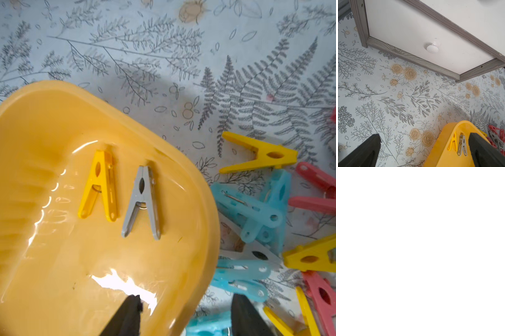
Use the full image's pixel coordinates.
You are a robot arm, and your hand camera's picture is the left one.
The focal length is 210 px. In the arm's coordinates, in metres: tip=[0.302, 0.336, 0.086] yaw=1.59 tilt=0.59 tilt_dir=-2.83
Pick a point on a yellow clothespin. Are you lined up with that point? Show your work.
Yellow clothespin: pixel (98, 186)
Where the gripper would land: (190, 298)
Error right in the image ≈ -0.089 m
Error up in the image ≈ 0.059 m
Image right, in the arm's axes = (cos(yaw), sin(yaw)) = (cos(1.59), sin(1.59)) = (-0.019, 1.000)
Image up, in the arm's axes = (-sin(yaw), cos(yaw)) = (-1.000, -0.019)
Move = error right · image right + error up · image up = -0.089 · (-0.019, 1.000) + 0.059 · (-1.000, -0.019) = (-0.057, -0.090) m
New position = tip + move = (0.302, 0.336) + (-0.057, -0.090) = (0.245, 0.246) m
Length of the move = √((-0.057)² + (-0.090)²) = 0.107 m
Lined up (within 0.02 m)? 0.107 ≥ 0.02, so no
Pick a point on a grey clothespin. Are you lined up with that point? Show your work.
Grey clothespin: pixel (143, 202)
Where the gripper would land: (190, 298)
Error right in the image ≈ -0.047 m
Error up in the image ≈ 0.046 m
Image right, in the arm's axes = (cos(yaw), sin(yaw)) = (cos(1.59), sin(1.59)) = (-0.019, 1.000)
Image up, in the arm's axes = (-sin(yaw), cos(yaw)) = (-1.000, -0.019)
Move = error right · image right + error up · image up = -0.047 · (-0.019, 1.000) + 0.046 · (-1.000, -0.019) = (-0.045, -0.048) m
New position = tip + move = (0.302, 0.336) + (-0.045, -0.048) = (0.257, 0.288) m
Length of the move = √((-0.045)² + (-0.048)²) = 0.066 m
Lined up (within 0.02 m)? 0.066 ≥ 0.02, so no
